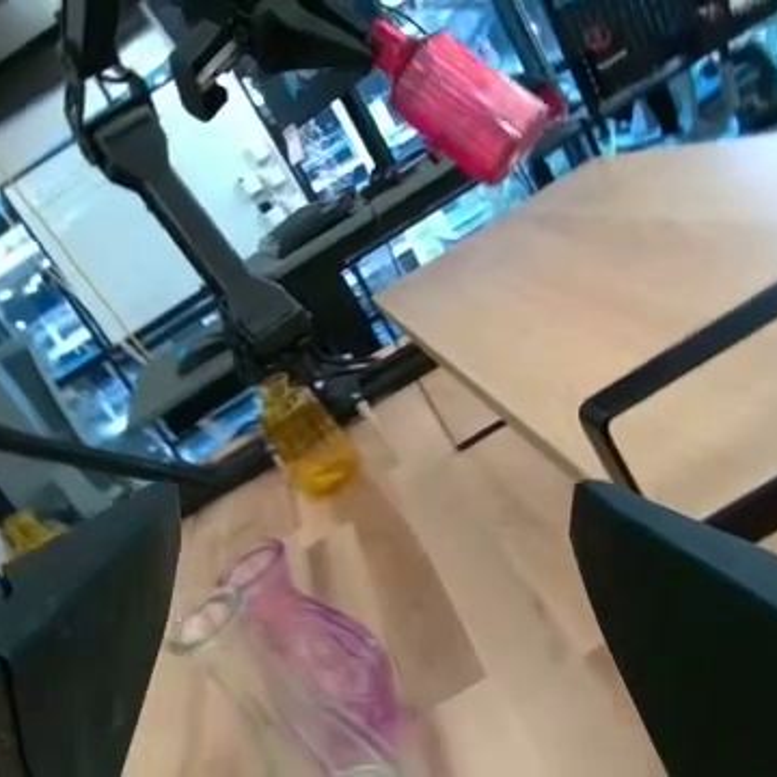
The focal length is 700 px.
For the fingers to point straight at the purple vase at x=314, y=637, how much horizontal and vertical travel is needed? Use mm. Use signs: + is right and down.

-12, +168

